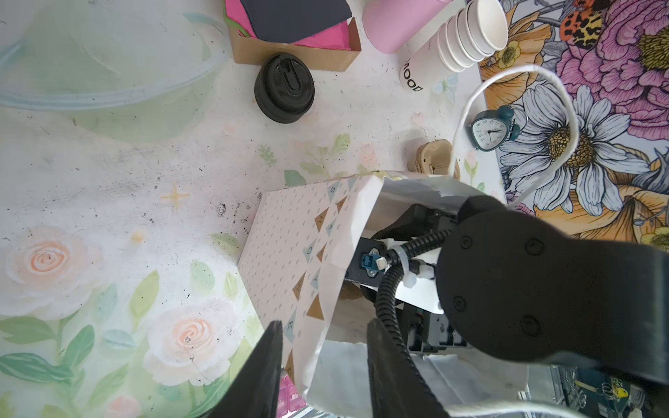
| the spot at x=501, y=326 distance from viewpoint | 9.6 centimetres. |
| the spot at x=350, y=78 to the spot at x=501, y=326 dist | 45.7 centimetres. |
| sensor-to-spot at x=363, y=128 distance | 46.4 centimetres. |
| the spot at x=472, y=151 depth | 62.0 centimetres. |
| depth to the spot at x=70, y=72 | 27.6 centimetres. |
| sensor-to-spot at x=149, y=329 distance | 29.0 centimetres. |
